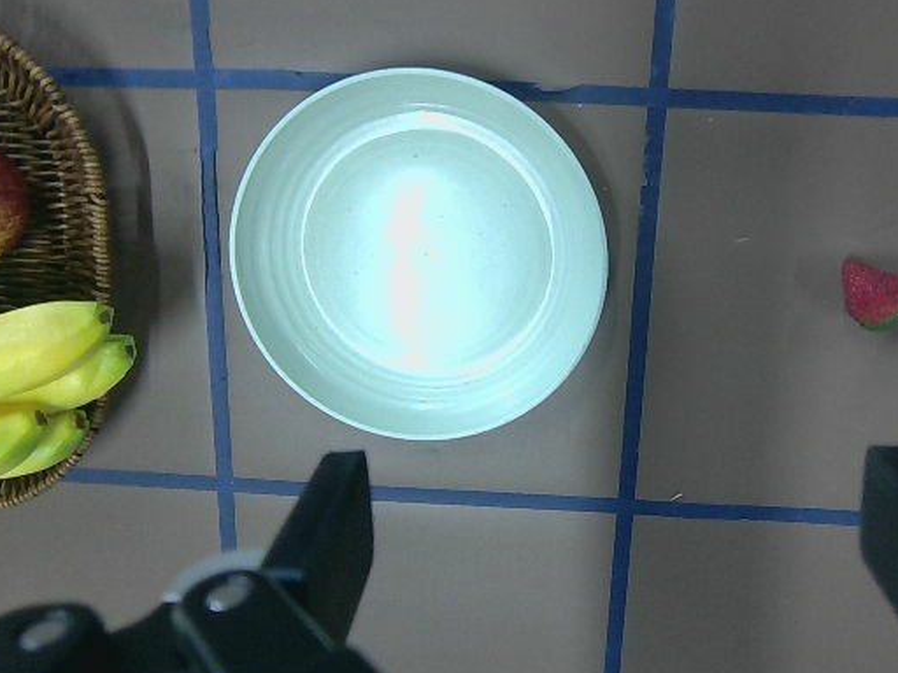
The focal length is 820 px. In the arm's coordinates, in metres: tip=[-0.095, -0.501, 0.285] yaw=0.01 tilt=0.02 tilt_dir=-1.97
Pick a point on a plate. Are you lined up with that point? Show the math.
Plate: at (420, 247)
Going straight down, the gripper lands at: (594, 226)
Error right in the picture ~ -0.093 m
Error up in the picture ~ -0.013 m
Picture right, in the arm's axes = (cos(yaw), sin(yaw)) = (cos(0.01), sin(0.01)) = (1.000, 0.010)
Picture up, in the arm's axes = (-sin(yaw), cos(yaw)) = (-0.010, 1.000)
Move = error right * picture right + error up * picture up = -0.093 * (1.000, 0.010) + (-0.013) * (-0.010, 1.000) = (-0.093, -0.014) m
New position = tip + move = (-0.095, -0.501) + (-0.093, -0.014) = (-0.188, -0.515) m
Length of the move = sqrt((-0.093)**2 + (-0.014)**2) = 0.094 m
Lined up (within 0.02 m)? 0.094 >= 0.02, so no
